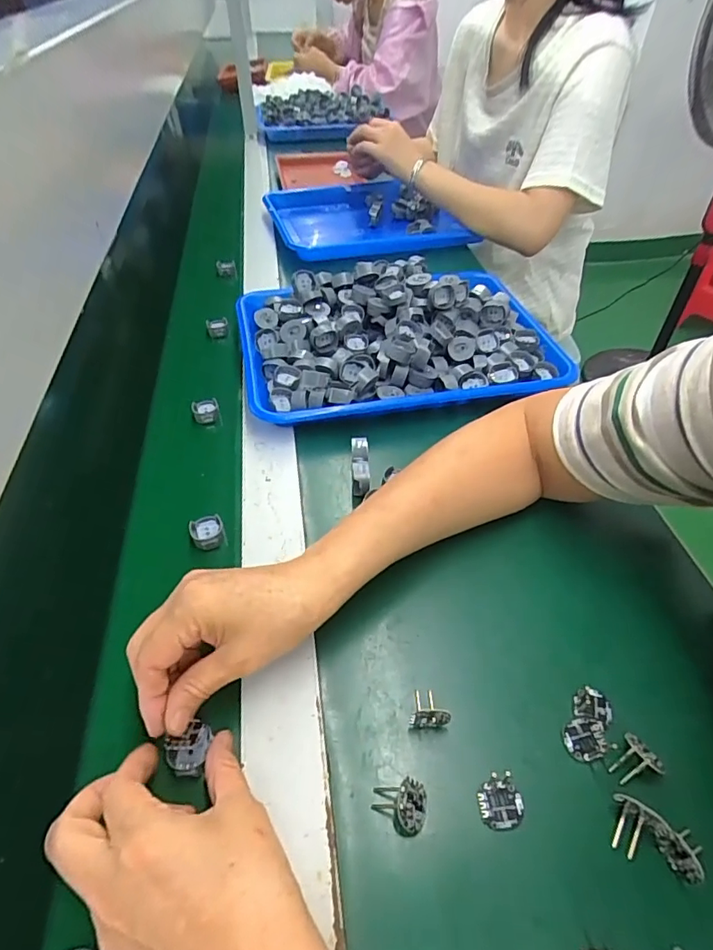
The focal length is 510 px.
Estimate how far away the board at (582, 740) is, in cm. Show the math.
Endpoints: (562, 741), (607, 741)
Actual span ≈ 2.7 cm
Apparent span = 607 - 562 = 45 px
Depth = focal length × actual span / apparent span = 510 × 2.7 / 45 = 30.6 cm
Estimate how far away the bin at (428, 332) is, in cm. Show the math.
Endpoints: (246, 401), (572, 358)
Actual span ≈ 36.0 cm
Apparent span = √((572 - 246)² + (401 - 358)²) = 329 px
Depth = focal length × actual span / apparent span = 510 × 36.0 / 329 = 55.8 cm
